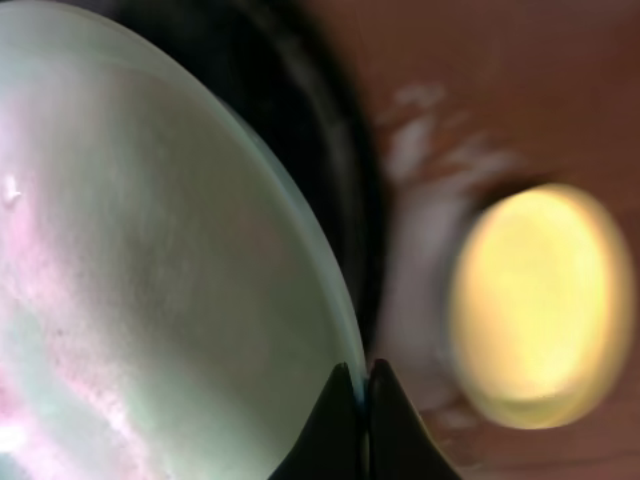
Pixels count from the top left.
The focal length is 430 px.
Q: Compare the depth of the point at (342,139) and the point at (456,200); which is closer to the camera? Answer in JSON.
A: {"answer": "point at (342,139)"}
Q: How much farther than the point at (426,263) is the point at (582,182) from the camera, in millimeters? Answer in JSON.
A: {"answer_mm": 77}
Q: Give me the depth of the point at (367,235). Measure in millimeters. Answer in JSON.
A: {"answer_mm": 284}
Q: How far apart, point to point, are the point at (456,200) and the point at (342,139), in millimeters? Answer in JSON.
A: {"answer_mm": 106}
